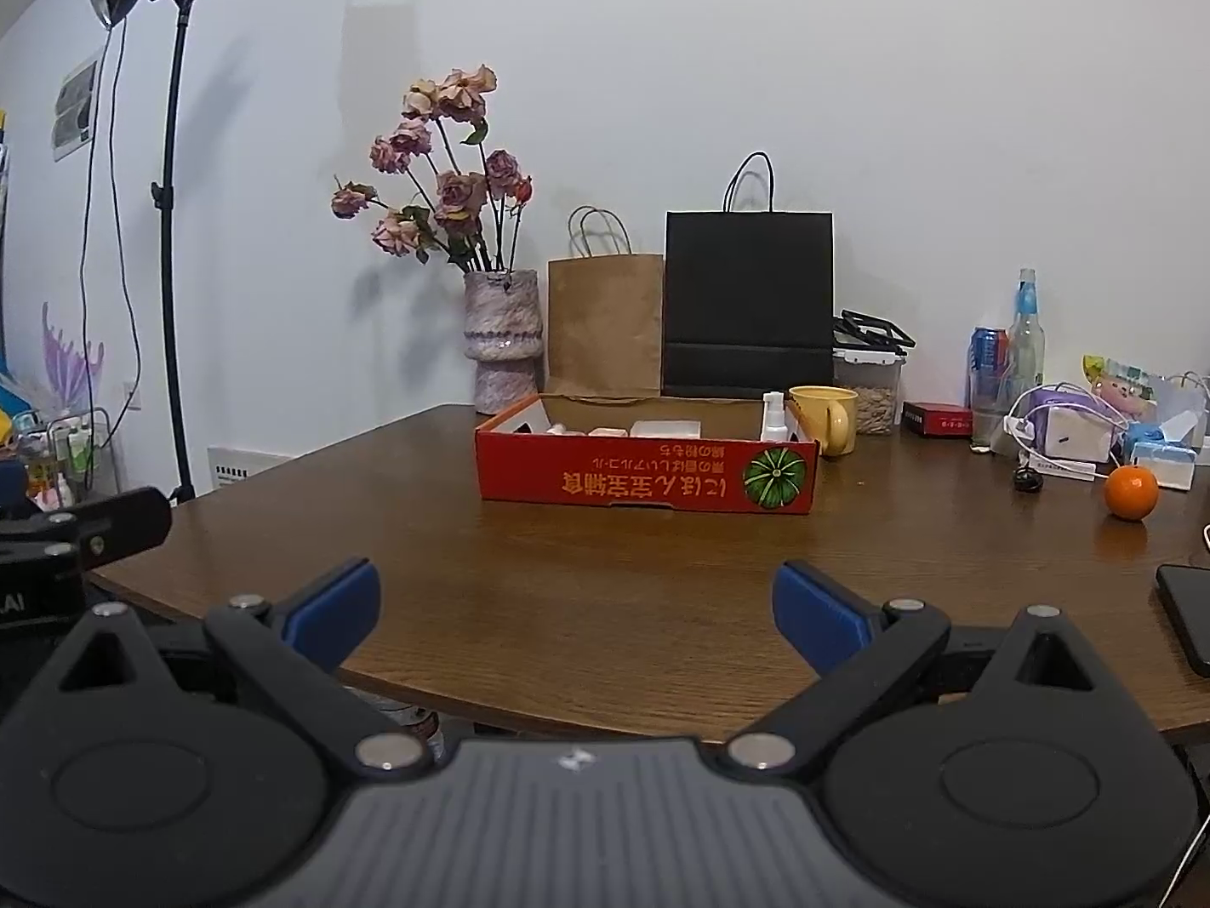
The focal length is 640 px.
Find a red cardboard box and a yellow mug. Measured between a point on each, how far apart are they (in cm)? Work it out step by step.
Red cardboard box: at (721, 471), depth: about 57.8 cm
Yellow mug: at (824, 406), depth: about 76.1 cm
Difference in the image plane: about 19.0 cm
Depth difference = 76.1 - 57.8 = 18.3 cm
Straight-line distance = sqrt(difference in the image plane^2 + depth difference^2) = sqrt(19.0^2 + 18.3^2) = 26.4 cm
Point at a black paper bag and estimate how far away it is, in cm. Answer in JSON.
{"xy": [749, 279], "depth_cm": 89.8}
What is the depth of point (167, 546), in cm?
49.2
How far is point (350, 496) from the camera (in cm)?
64.6
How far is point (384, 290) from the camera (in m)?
1.227
